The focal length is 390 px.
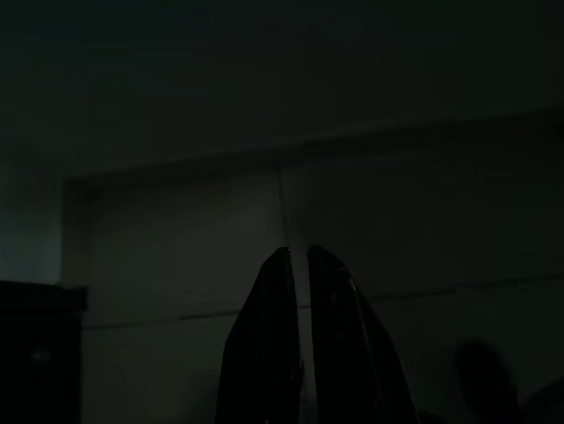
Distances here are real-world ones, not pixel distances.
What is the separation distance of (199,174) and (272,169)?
15.4 centimetres

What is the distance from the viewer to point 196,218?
2.561ft

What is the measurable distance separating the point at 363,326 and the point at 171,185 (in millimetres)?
775

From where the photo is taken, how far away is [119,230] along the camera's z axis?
77.9 cm

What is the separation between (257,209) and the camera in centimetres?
76.8

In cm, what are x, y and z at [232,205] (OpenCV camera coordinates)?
(-10.0, -1.4, 77.8)

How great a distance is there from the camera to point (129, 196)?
0.797 meters

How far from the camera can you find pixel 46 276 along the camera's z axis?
64.0 cm

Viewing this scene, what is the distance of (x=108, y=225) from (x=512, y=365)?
77.7 centimetres

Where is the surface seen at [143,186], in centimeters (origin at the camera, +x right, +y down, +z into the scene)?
(-29.4, -5.5, 80.5)

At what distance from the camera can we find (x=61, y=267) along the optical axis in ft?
2.168

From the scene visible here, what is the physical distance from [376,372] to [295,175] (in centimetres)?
71.1

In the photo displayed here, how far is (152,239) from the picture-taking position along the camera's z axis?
0.775 m

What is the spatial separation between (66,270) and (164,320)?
20.0 cm

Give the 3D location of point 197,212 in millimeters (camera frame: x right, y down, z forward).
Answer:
(-174, 0, 784)

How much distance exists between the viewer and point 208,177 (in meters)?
0.800

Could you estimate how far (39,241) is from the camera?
0.638m
